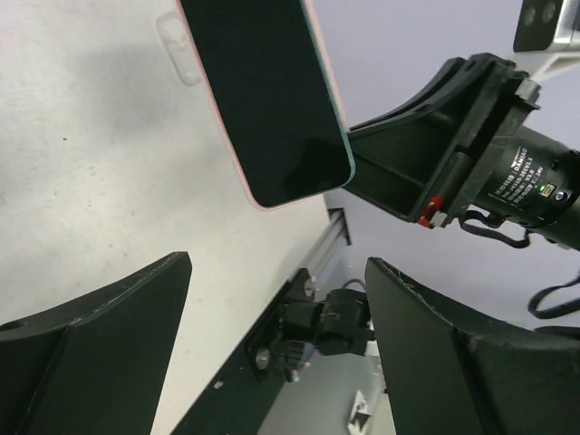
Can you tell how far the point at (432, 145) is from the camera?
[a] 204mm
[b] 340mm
[a]
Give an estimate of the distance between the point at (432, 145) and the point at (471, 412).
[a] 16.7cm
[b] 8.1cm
[a]
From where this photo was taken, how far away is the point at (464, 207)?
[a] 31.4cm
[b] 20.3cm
[b]
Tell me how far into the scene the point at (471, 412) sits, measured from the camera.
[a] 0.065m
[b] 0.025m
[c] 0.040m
[a]
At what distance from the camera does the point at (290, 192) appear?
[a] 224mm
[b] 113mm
[a]
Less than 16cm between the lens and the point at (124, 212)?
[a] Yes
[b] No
[b]
